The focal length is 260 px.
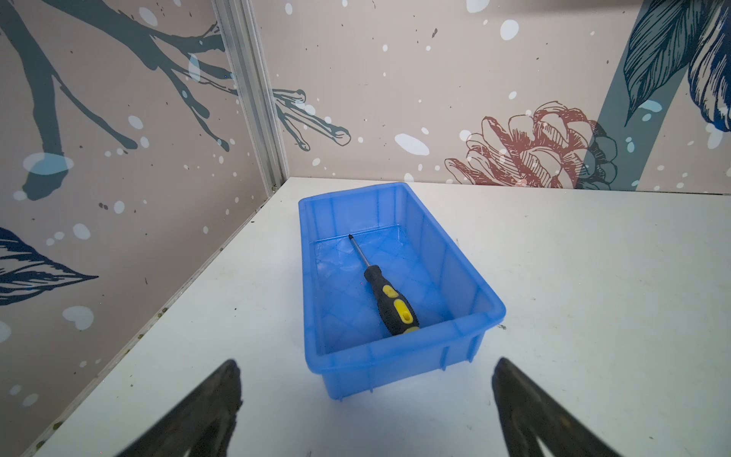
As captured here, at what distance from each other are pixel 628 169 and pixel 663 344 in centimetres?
32.8

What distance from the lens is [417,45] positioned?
0.39 meters

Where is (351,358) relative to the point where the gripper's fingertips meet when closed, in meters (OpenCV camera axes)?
(-0.007, 0.024, 0.057)

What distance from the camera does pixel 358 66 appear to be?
0.42 m

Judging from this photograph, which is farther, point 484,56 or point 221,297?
point 484,56

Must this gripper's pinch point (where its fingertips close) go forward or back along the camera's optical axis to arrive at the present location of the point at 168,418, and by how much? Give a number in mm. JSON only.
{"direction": "back", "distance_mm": 27}

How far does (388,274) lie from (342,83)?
0.32 m

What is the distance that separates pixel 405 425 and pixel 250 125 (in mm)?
471

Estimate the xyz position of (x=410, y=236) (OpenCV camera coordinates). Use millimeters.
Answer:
(57, 15, 313)

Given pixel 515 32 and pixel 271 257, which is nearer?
pixel 271 257

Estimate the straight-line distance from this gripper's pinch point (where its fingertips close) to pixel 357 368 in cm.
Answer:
6.3

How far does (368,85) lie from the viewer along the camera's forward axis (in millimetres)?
428

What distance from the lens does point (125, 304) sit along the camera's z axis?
0.937 feet

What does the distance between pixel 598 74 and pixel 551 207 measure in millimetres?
189

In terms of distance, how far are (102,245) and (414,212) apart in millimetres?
327

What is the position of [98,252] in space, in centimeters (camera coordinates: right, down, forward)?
(-26.8, 2.8, 25.8)

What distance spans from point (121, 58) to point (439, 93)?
15.98 inches

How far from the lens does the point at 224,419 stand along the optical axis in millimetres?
84

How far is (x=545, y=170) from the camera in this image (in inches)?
17.33

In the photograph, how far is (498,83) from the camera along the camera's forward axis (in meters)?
0.39

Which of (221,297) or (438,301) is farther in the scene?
(221,297)

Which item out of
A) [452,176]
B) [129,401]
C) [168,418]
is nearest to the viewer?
[168,418]

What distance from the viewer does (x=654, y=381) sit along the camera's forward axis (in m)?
0.19

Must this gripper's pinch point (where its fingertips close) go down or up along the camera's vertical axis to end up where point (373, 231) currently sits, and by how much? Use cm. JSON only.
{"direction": "up", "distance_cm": 4.1}

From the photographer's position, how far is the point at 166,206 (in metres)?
0.33

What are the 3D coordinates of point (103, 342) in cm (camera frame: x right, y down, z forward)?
(-27.0, 11.6, 26.6)

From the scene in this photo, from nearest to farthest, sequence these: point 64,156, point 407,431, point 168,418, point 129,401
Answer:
1. point 168,418
2. point 407,431
3. point 129,401
4. point 64,156
